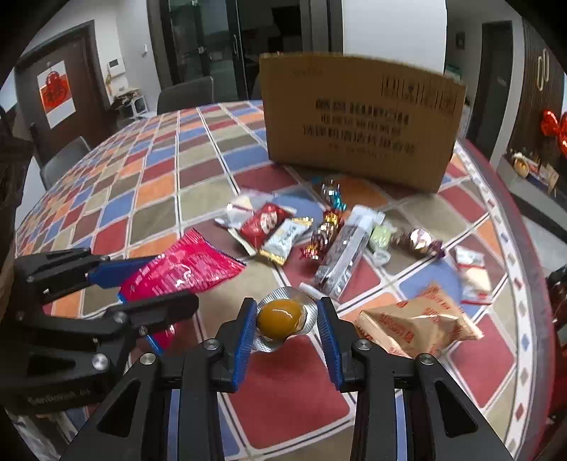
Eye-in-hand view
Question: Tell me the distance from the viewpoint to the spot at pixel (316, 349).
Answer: 5.2 inches

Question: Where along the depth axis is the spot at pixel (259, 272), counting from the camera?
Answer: 6.9 inches

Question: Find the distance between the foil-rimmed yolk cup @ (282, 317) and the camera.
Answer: 4.0 inches

